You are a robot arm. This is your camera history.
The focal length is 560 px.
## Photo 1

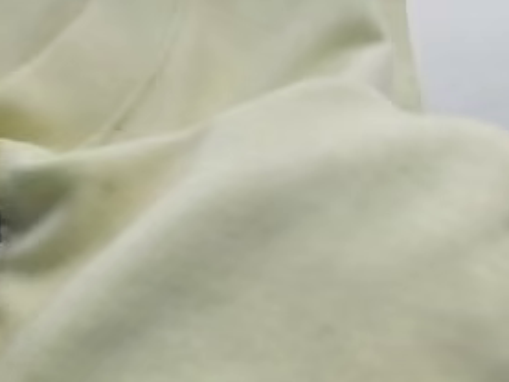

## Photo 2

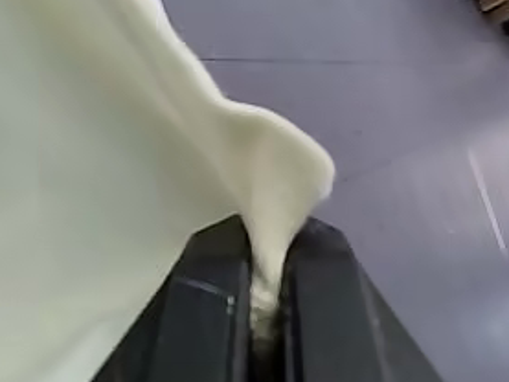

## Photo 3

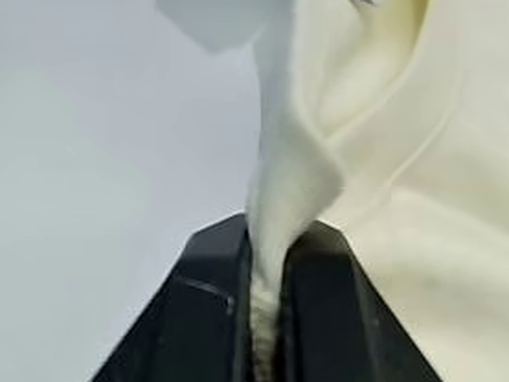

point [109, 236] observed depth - 19cm
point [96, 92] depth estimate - 21cm
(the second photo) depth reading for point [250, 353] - 7cm
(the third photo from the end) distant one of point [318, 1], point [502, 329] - Point [318, 1]
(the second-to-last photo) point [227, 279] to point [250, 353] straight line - 1cm
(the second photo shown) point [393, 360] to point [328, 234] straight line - 2cm
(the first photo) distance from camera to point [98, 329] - 8cm
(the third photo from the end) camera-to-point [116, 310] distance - 8cm
